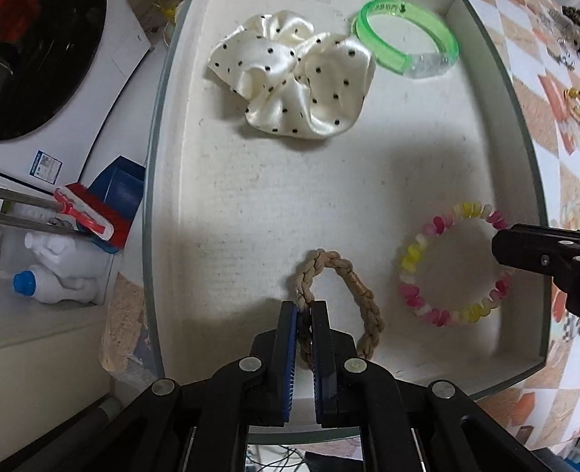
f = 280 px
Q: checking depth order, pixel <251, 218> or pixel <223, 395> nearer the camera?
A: In this photo, of pixel <251, 218> and pixel <223, 395>, the one closer to the camera is pixel <223, 395>.
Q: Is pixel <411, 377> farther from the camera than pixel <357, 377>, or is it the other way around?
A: Given pixel <411, 377> and pixel <357, 377>, the farther one from the lens is pixel <411, 377>.
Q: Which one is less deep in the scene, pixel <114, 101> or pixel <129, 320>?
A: In the comparison between pixel <114, 101> and pixel <129, 320>, the closer to the camera is pixel <129, 320>.
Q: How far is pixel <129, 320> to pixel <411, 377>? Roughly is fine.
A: A straight line from pixel <129, 320> to pixel <411, 377> would be 17cm long.
